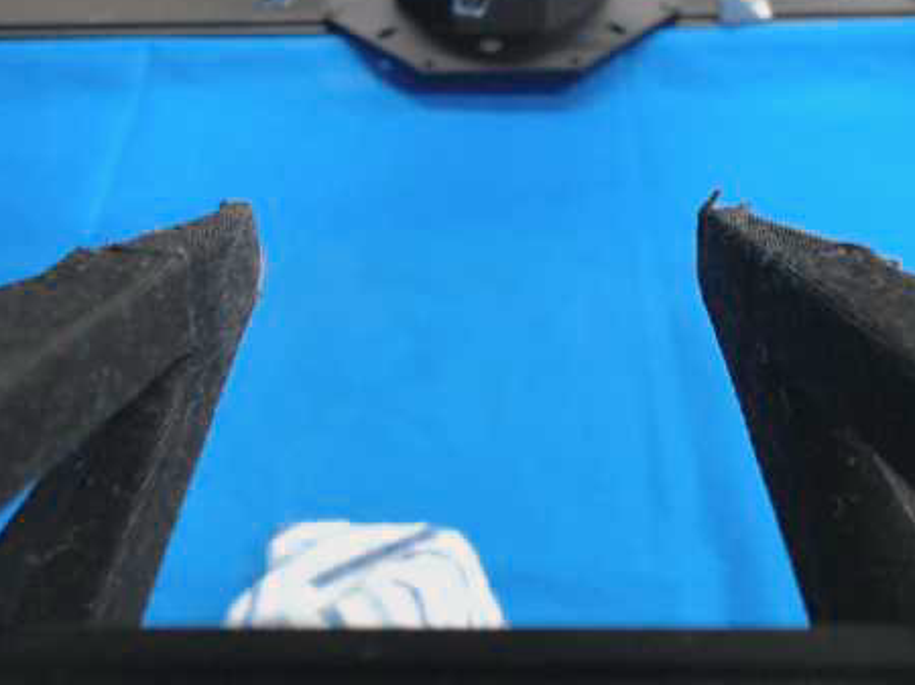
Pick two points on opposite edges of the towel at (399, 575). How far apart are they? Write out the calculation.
True size ≈ 7.5 cm
Edge pixels: (259, 575), (489, 575)
Size in the image = 489 − 259 = 230 px
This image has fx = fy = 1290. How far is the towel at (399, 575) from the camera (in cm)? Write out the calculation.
Depth = focal length × true size / size in the image = 1290 × 7.5 / 230 = 42.1 cm
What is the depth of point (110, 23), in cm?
76.8
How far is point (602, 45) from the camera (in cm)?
70.4
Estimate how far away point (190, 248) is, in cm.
13.9
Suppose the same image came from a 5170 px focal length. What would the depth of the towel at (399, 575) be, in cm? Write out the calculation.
Depth = focal length × true size / size in the image = 5170 × 7.5 / 230 = 168.6 cm
